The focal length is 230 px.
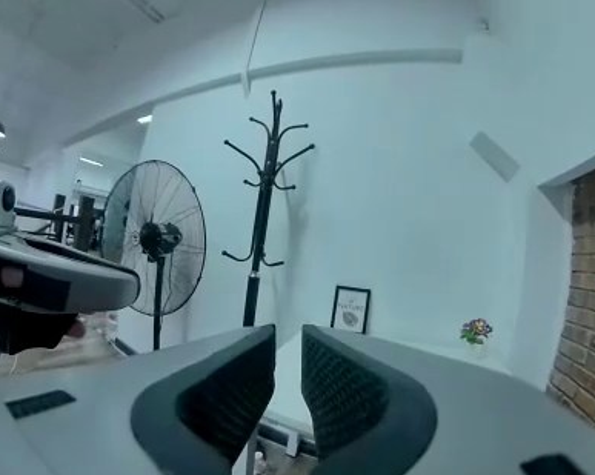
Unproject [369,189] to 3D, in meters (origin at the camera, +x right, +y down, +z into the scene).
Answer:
(0.328, -0.213, 1.015)

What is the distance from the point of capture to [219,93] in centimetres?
139.8

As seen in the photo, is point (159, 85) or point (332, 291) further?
point (159, 85)

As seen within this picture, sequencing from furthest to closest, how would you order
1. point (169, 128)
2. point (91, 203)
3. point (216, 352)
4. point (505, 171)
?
point (91, 203)
point (169, 128)
point (505, 171)
point (216, 352)

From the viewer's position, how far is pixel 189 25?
1.57 meters

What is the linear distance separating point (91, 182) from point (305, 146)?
413.9cm

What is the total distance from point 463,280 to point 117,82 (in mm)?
3620

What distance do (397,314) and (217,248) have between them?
0.98m

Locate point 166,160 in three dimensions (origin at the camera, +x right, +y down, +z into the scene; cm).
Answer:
(-97.2, -55.7, 152.8)

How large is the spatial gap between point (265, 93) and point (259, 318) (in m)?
1.30

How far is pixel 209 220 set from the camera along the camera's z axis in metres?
1.33

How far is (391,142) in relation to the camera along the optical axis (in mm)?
988

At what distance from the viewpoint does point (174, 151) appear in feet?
4.94

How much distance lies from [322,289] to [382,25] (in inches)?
56.92

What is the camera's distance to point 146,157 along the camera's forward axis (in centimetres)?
163.6

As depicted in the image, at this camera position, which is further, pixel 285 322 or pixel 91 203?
pixel 91 203

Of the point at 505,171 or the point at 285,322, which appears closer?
the point at 505,171

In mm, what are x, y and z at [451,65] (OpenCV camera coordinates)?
(797, -857, 878)

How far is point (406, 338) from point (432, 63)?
1.34 meters

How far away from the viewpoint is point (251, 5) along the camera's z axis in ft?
4.28

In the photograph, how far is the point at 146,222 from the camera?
110.9 centimetres

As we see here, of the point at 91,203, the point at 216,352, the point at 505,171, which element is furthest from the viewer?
the point at 91,203

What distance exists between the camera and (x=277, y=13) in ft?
3.94
